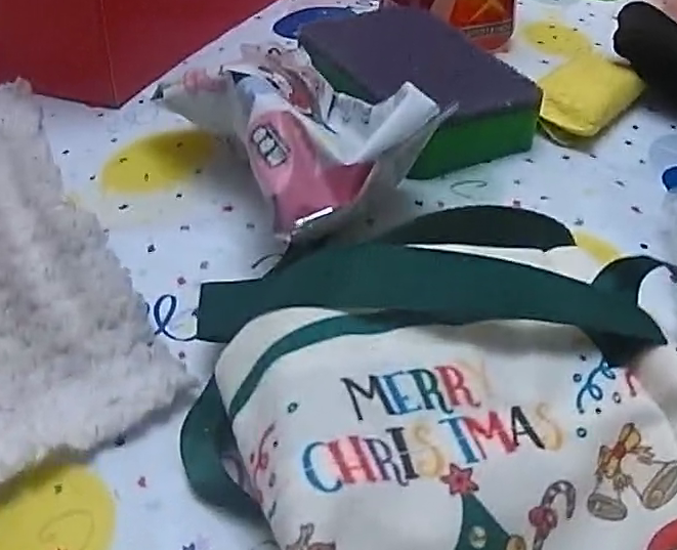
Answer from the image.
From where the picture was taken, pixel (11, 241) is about 10.1 inches away.
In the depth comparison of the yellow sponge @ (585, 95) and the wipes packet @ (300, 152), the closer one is the wipes packet.
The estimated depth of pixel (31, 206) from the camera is 11.0 inches.
